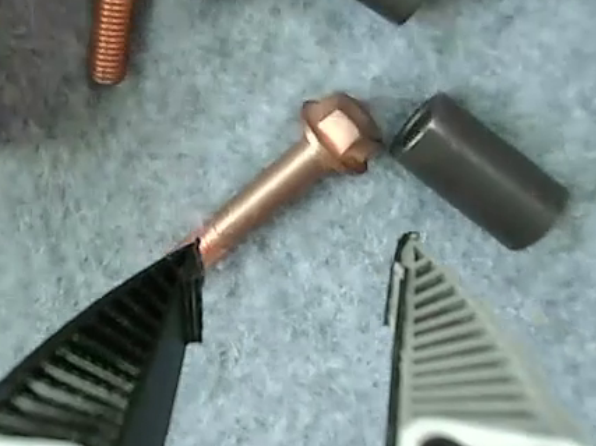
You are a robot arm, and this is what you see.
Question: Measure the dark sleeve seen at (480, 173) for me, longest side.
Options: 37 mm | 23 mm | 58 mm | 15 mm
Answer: 37 mm

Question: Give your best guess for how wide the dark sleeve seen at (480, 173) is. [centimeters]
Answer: 1.7 cm

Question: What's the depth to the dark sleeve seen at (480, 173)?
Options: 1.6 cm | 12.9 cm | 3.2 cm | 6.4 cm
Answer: 12.9 cm

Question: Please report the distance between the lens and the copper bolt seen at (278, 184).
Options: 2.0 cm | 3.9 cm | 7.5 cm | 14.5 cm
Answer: 14.5 cm

